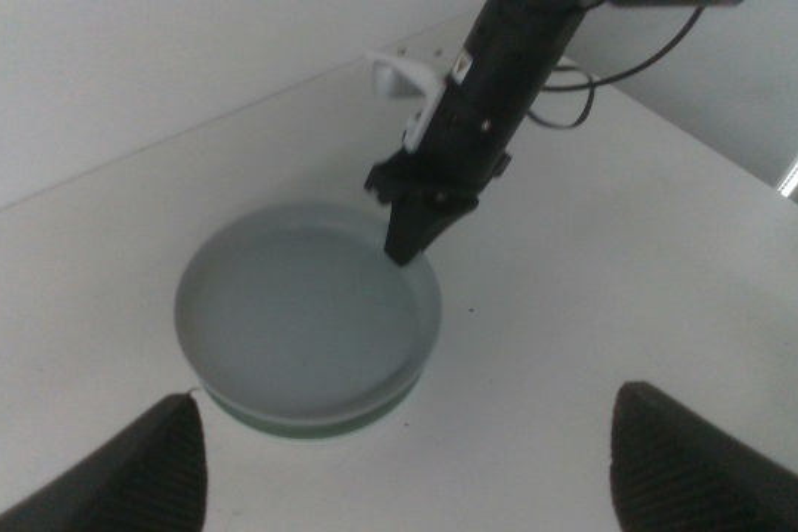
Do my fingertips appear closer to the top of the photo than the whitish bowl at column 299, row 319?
No

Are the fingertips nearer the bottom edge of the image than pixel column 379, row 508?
No

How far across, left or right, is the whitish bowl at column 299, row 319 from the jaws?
Left by 6.9 cm

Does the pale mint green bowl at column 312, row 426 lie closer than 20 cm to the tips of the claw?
No

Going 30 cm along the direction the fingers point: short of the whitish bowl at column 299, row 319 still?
Yes

